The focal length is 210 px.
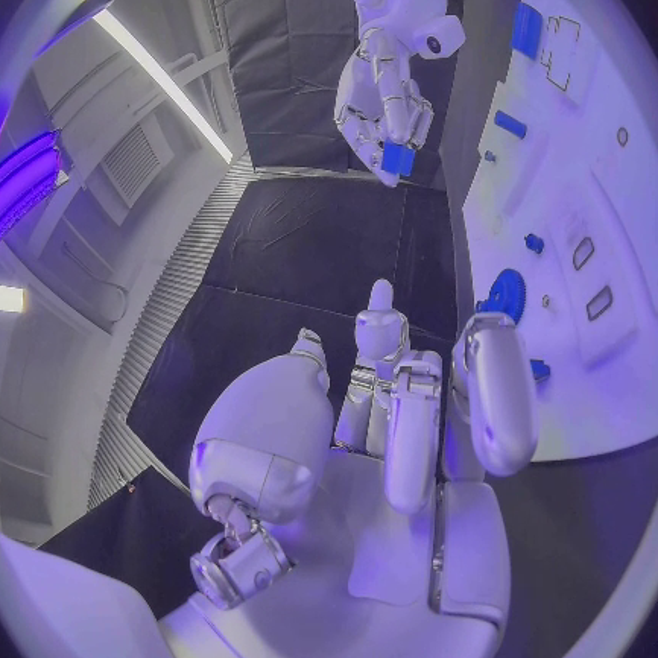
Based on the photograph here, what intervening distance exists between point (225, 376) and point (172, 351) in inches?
14.71

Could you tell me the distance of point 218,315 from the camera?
0.903 m

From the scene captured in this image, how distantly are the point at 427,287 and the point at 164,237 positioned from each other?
1.913 metres

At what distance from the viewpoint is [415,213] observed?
0.948m

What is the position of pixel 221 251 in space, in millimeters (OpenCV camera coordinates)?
(-620, -360, 1062)

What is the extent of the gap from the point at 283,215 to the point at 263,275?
0.333 metres

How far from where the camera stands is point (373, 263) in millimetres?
878

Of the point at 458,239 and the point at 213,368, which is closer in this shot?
the point at 458,239

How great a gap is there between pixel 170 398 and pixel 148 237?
147.0 centimetres

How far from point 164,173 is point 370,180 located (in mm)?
2106

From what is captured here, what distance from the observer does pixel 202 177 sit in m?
1.520

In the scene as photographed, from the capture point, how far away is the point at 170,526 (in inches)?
19.10

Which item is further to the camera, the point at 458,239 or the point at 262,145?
the point at 262,145

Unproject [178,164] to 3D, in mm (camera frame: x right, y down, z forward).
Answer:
(-1649, -1455, 1647)

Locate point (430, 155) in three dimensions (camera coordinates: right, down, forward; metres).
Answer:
(0.557, -0.760, 0.904)

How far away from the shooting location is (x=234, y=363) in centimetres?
79.0

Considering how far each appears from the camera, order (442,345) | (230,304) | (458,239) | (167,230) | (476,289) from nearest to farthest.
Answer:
(476,289)
(458,239)
(442,345)
(230,304)
(167,230)

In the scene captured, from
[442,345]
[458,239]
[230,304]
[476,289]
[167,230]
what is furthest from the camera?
[167,230]

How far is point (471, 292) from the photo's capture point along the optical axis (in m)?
0.273

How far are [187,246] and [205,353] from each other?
0.790 metres

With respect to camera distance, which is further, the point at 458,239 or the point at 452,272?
the point at 452,272

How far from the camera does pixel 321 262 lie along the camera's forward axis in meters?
0.916

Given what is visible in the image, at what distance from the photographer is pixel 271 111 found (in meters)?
0.884
